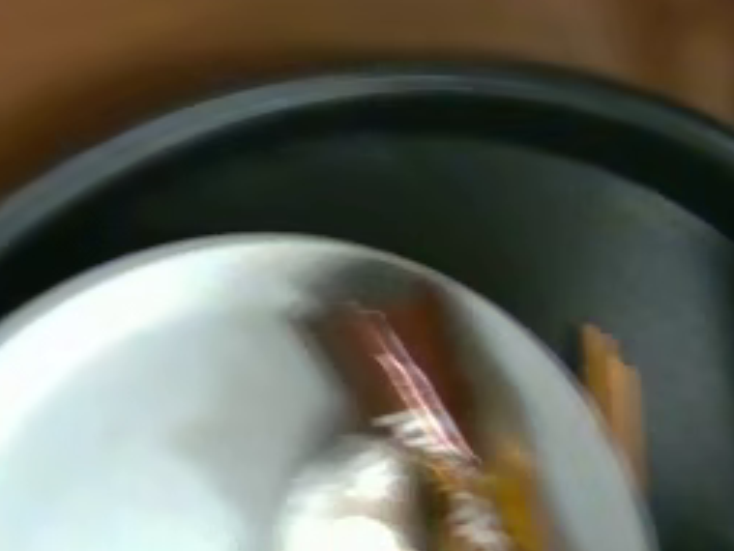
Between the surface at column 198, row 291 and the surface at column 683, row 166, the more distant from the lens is the surface at column 683, row 166.
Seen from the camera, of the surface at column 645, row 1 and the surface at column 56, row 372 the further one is the surface at column 645, row 1.
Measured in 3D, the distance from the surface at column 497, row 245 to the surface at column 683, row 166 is 5.3 centimetres.
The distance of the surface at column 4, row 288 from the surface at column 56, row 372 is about 2.1 centimetres.
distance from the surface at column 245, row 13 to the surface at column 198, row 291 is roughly 7.2 centimetres
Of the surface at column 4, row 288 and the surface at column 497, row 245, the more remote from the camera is the surface at column 497, row 245.
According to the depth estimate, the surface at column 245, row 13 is 23.1 centimetres from the camera.
